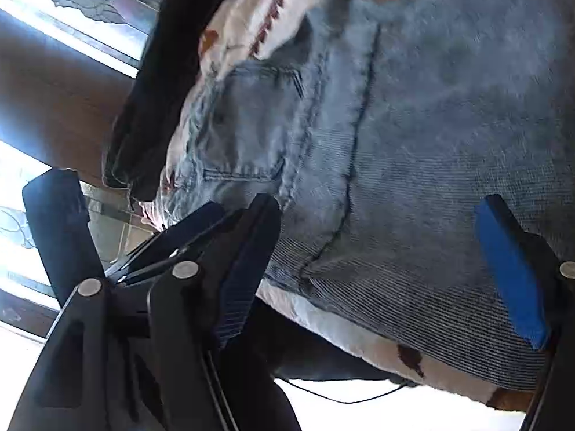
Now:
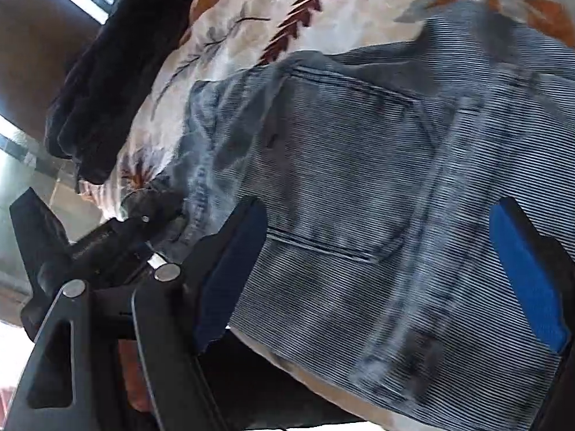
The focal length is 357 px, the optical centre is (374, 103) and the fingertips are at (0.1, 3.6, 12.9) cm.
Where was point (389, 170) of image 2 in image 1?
[280, 119]
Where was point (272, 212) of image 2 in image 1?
[221, 163]
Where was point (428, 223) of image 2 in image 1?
[292, 145]
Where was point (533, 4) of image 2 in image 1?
out of view
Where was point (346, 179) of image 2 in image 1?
[259, 131]
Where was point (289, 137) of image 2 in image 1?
[231, 114]
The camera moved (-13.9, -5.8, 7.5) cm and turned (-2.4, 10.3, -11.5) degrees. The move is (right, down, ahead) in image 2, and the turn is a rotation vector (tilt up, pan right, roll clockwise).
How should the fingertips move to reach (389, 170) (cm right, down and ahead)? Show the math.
In image 1: (280, 119)
Lens distortion: small
With the camera's turn undone = (280, 119) rotated by (2.4, -10.3, 11.5) degrees = (208, 78)
Shift in x = 208 − 389 = -181 px
Pixels from centre = 208 − 374 = -166 px
Depth = (focal length × move right − pixels from centre × move ahead) / shift = (357 × (-13.9) − (-166) × 7.5) / (-181) = (-4962.3 − (-1245)) / (-181) = -3717.3 / (-181) = 20.5 cm
Right of the camera = (x − centre x) × depth / focal length = (389 − 374) × 20.5 / 357 = 0.9 cm
Down from the camera = (y − centre y) × depth / focal length = (170 − 103) × 20.5 / 357 = 3.8 cm
From the fingertips = (right, down, depth) − fingertips = (0.9, 3.8, 20.5) − (0.1, 3.6, 12.9) = (0.8, 0.2, 7.6) cm
Between the fingers? no
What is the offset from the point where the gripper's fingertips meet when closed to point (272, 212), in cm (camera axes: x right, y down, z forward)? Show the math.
In image 1: (221, 163)
Lens distortion: too large to triangulate
Depth ≈ 20.4 cm
Right of the camera ≈ -6.2 cm
Down from the camera ≈ 6.6 cm
From the fingertips = (right, down, depth) − fingertips = (-6.2, 6.6, 20.4) − (0.1, 3.6, 12.9) = (-6.3, 3.0, 7.5) cm
Between the fingers? no
